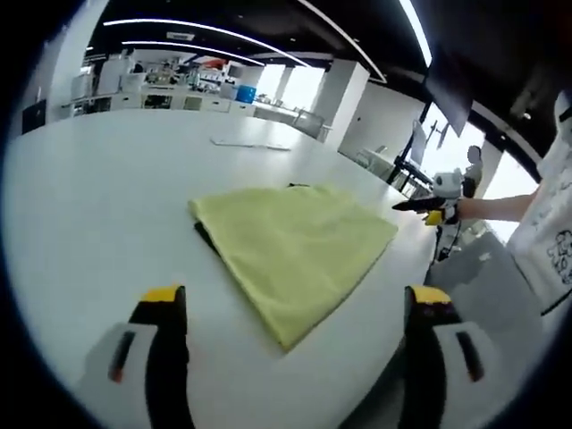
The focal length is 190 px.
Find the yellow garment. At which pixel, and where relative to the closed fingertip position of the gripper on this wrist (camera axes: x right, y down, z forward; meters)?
(293, 252), offset (0.002, 0.004, 0.112)

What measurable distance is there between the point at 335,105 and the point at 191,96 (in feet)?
10.607

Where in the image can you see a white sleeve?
[554, 241]

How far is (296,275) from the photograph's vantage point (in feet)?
0.678

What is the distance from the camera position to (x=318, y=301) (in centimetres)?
18.5

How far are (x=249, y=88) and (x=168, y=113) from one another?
78.32 inches

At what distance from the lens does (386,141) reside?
4334 mm

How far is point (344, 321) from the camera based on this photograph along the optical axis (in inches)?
6.79

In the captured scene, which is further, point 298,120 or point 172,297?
point 298,120

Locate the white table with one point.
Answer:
(97,197)

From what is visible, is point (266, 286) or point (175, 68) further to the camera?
point (175, 68)

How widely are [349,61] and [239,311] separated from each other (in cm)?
504.5

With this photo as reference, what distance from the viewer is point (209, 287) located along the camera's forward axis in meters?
0.156

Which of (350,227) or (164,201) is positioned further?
(350,227)

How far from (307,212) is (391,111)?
5266mm

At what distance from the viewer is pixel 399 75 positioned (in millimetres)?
3129

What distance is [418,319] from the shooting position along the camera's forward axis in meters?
0.065

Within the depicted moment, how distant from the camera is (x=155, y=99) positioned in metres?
2.990

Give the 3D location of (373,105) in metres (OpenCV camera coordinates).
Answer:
(2.209, -2.892, 4.339)

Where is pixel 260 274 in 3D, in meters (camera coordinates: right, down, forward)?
(-0.035, 0.069, 0.190)
